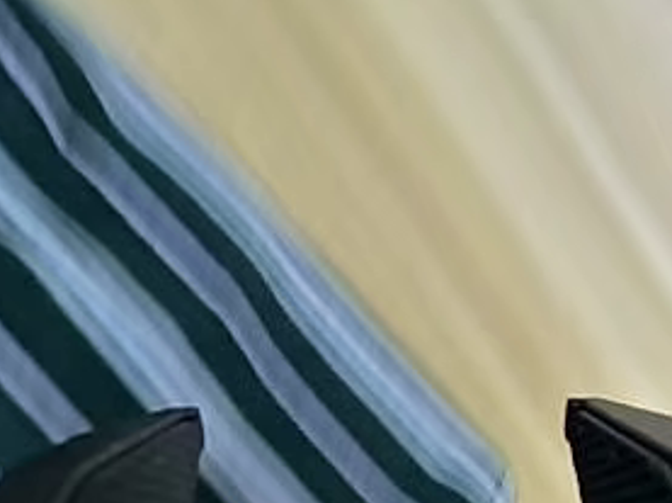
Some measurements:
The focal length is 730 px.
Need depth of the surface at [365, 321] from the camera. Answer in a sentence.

The scene depth at the surface at [365, 321] is 16.0 cm.

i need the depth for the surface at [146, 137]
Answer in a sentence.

In this image, the depth of the surface at [146, 137] is roughly 15.3 cm.

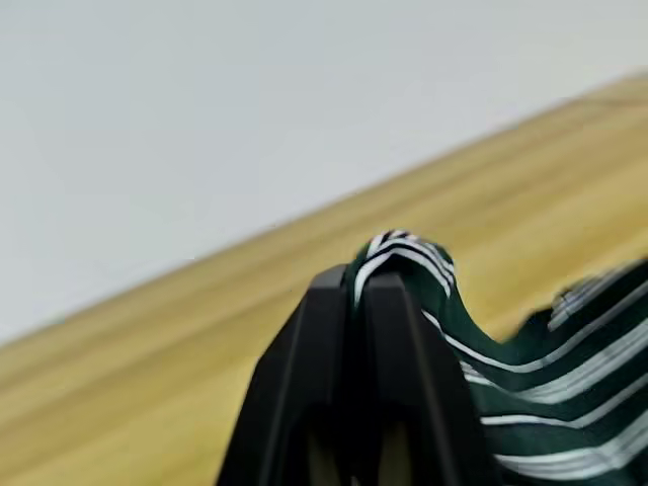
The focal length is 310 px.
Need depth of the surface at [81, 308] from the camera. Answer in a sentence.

The scene depth at the surface at [81, 308] is 53.6 cm.

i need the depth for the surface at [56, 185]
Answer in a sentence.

In this image, the depth of the surface at [56, 185] is roughly 45.2 cm.

